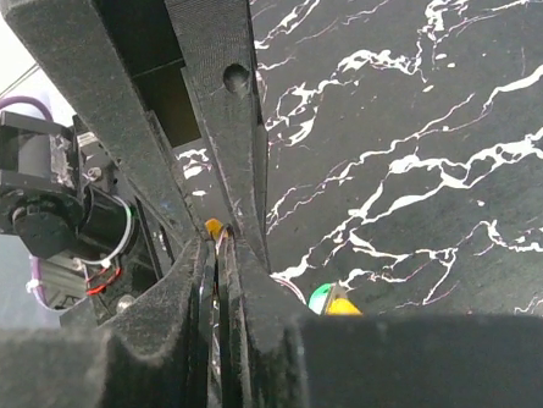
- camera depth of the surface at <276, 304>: 9.2 centimetres
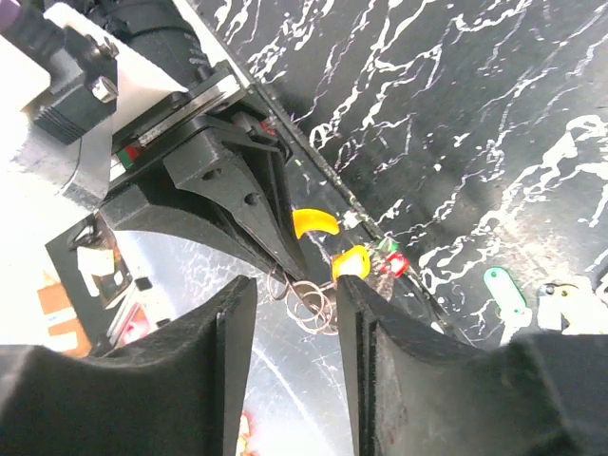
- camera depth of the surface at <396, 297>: 44.0 centimetres
